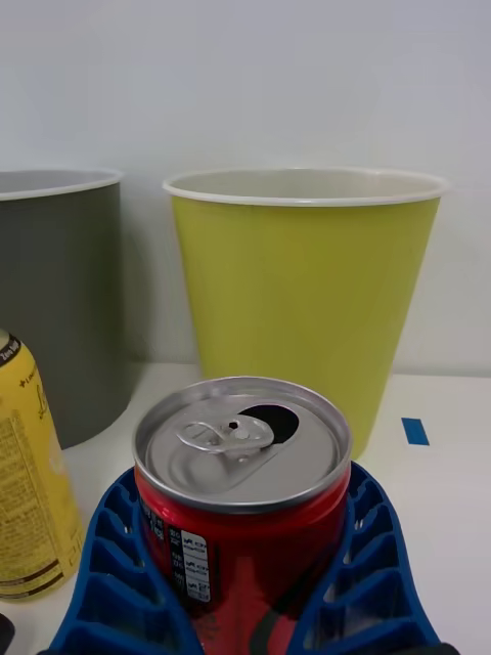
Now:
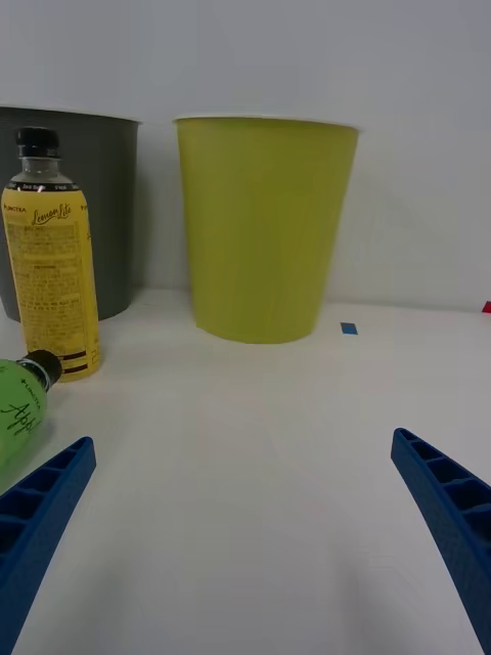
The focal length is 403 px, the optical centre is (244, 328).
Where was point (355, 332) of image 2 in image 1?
[424, 439]
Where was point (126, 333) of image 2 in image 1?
[123, 464]
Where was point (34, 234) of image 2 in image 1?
out of view
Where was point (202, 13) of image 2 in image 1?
[200, 8]
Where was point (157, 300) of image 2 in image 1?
[164, 387]
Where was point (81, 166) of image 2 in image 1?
[37, 265]
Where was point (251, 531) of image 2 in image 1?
out of view
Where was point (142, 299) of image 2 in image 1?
[146, 386]
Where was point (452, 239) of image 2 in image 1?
out of view
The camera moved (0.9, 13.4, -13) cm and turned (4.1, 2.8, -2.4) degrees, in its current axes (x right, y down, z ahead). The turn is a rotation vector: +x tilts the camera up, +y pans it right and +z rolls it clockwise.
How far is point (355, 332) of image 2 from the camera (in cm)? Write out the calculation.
Match in image 1: (424, 439)
Lens distortion: small
Corrected for the turn = (424, 439) rotated by (-4.1, -2.8, 2.4) degrees = (399, 475)
Parallax in y = 475 − 332 = 143 px
Pixels from centre = 475 − 328 = 147 px
Depth = (focal length × move down − pixels from centre × move ahead) / parallax = (403 × 13.4 − 147 × (-13)) / 143 = (5400.2 − (-1911)) / 143 = 7311.2 / 143 = 51.1 cm
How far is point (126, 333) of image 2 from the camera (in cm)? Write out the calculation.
Match in image 1: (123, 464)
Lens distortion: small
Corrected for the turn = (123, 464) rotated by (-4.1, -2.8, 2.4) degrees = (91, 494)
Parallax in y = 494 − 333 = 161 px
Pixels from centre = 494 − 328 = 166 px
Depth = (focal length × move down − pixels from centre × move ahead) / parallax = (403 × 13.4 − 166 × (-13)) / 161 = (5400.2 − (-2158)) / 161 = 7558.2 / 161 = 46.9 cm
